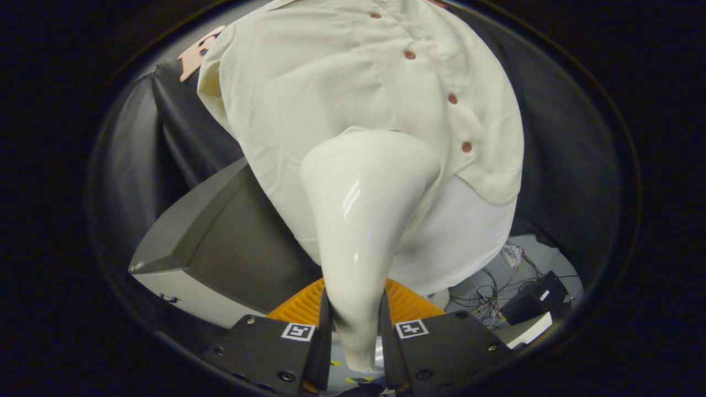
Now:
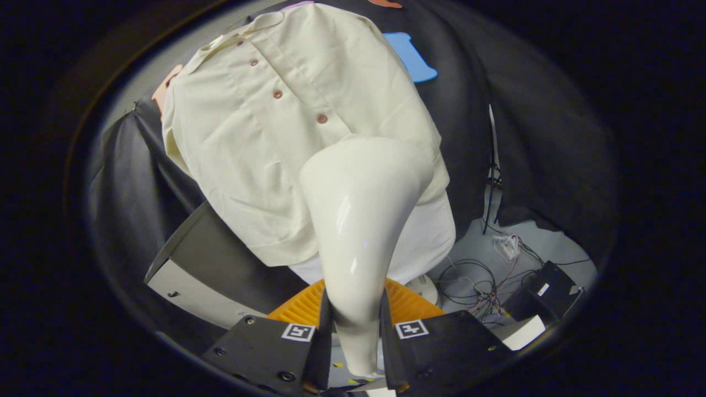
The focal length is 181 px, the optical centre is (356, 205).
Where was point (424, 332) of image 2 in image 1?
on the gripper
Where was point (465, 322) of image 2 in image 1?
on the gripper
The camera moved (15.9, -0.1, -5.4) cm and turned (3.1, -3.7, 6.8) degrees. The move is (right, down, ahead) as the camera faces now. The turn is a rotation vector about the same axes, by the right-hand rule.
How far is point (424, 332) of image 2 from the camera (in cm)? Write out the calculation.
Same point in image 1: it moves with the camera, so can't triangulate
Depth ≈ 5.6 cm
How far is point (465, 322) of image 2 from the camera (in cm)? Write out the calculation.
Same point in image 1: it moves with the camera, so can't triangulate
Depth ≈ 5.5 cm
